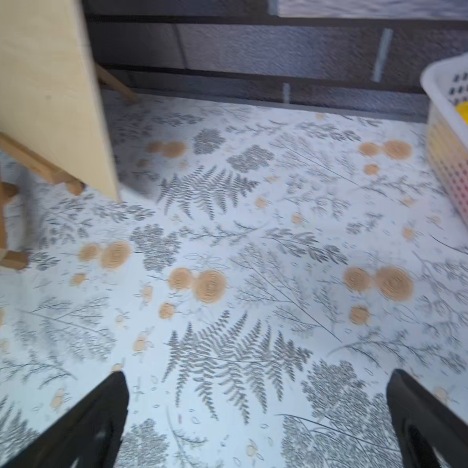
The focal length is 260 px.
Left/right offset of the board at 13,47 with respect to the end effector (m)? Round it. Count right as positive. -0.28
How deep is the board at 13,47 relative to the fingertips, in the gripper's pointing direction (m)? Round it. 0.30
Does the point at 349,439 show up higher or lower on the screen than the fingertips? lower
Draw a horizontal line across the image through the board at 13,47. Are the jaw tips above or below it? below
